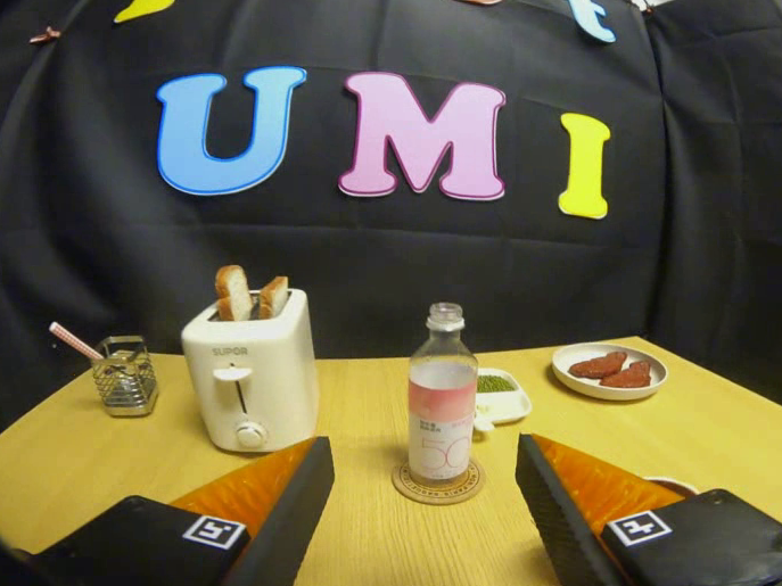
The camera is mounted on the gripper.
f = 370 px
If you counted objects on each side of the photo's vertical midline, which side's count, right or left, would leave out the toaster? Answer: Right
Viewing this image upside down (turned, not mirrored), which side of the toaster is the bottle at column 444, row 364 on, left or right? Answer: Left
